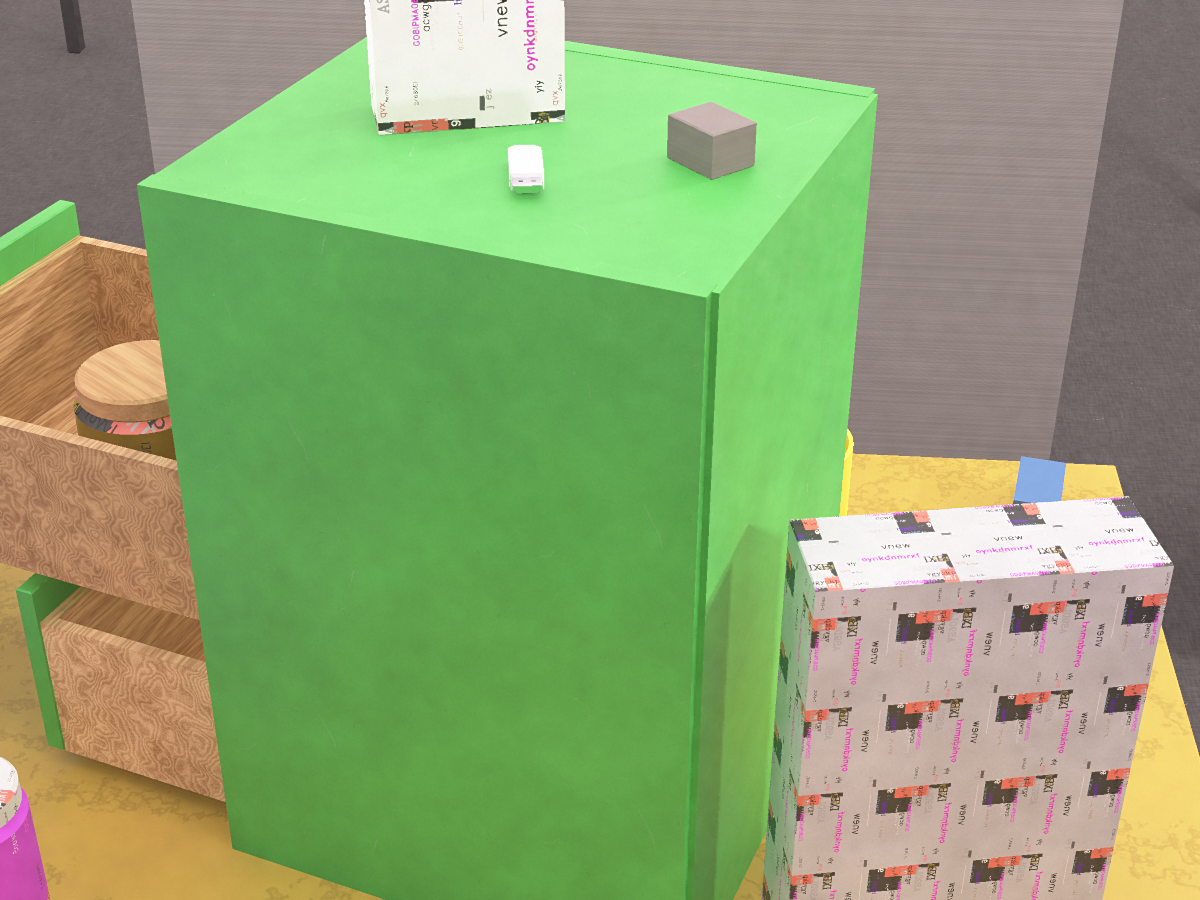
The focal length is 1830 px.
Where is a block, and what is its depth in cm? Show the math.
Pixel: (711, 140)
Endpoints: (667, 138), (755, 142)
Apparent size = √((755 − 667)² + (142 − 138)²) = 88 px
Actual size ≈ 4.4 cm
Distance from the camera = focal length × actual size ÷ apparent size = 1830 × 4.4 ÷ 88 = 91.5 cm
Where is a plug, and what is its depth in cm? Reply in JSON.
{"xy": [525, 169], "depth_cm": 87.5}
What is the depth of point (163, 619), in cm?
123.4
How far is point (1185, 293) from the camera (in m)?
3.339
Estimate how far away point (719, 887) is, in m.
1.043
